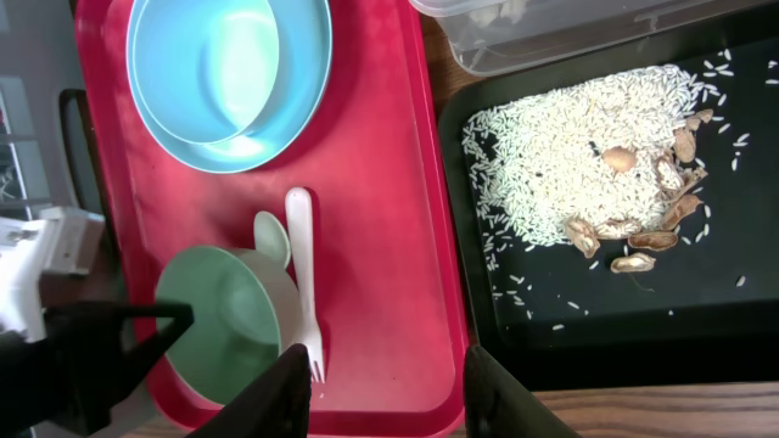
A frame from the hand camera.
the white fork at column 298, row 196 sideways distance from gripper ... Left: 6.8 centimetres.
forward reach from fingertips to the black tray at column 628, row 346 ... 12.4 centimetres.
the pale blue plate at column 234, row 156 from gripper fingertips ... 26.6 centimetres.
the black tray at column 628, row 346 sideways distance from gripper ... Right: 15.5 centimetres.
